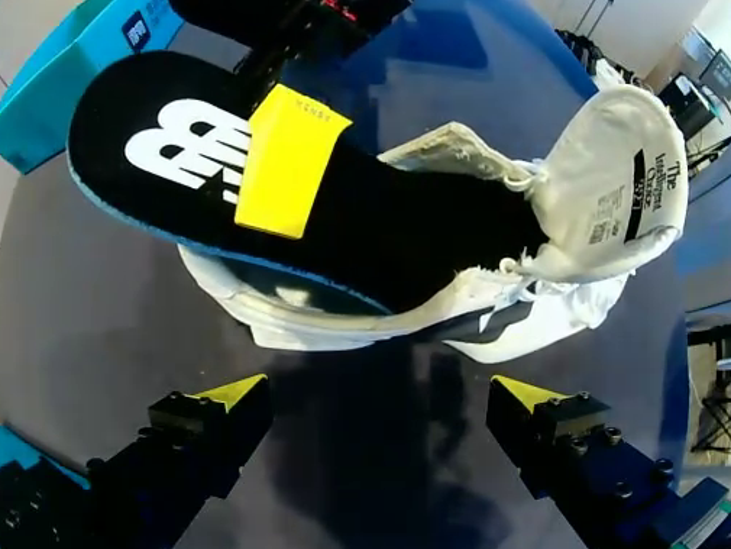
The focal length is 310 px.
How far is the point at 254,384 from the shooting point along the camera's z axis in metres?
0.092

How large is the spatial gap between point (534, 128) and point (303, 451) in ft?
1.179

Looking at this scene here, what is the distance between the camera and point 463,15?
0.318 metres

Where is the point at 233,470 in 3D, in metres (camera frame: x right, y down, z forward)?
(-0.039, 0.058, 0.071)

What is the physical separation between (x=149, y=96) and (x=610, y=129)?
14.9 cm

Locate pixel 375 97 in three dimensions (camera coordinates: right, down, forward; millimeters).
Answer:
(8, -169, 258)

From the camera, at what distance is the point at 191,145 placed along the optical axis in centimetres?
6.9

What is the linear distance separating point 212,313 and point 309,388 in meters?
0.089

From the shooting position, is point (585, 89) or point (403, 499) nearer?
point (403, 499)

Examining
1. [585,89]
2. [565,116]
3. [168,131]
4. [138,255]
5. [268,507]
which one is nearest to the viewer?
[168,131]

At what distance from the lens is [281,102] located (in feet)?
0.233

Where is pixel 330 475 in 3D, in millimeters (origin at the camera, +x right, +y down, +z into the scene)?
(-26, 139, 178)

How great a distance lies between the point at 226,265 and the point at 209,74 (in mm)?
70

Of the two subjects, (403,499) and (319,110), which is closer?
(319,110)

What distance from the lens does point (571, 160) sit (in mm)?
97

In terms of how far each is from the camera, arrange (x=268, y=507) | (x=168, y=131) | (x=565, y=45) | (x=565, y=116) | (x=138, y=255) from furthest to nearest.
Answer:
(x=565, y=45), (x=565, y=116), (x=138, y=255), (x=268, y=507), (x=168, y=131)

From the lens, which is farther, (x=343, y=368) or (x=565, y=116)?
(x=565, y=116)

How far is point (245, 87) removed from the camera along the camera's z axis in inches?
3.14

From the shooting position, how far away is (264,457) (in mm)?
180

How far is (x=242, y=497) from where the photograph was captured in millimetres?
170

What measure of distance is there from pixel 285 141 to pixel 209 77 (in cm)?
3.7

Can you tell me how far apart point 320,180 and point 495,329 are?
125mm

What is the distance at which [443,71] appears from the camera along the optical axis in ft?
0.898
